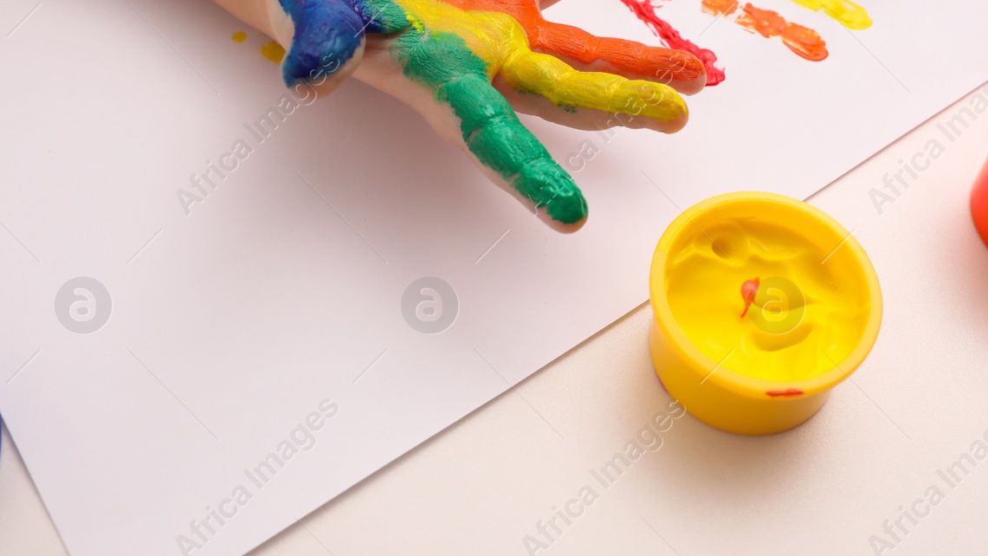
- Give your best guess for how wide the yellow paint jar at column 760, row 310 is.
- Just about 6.1 cm.
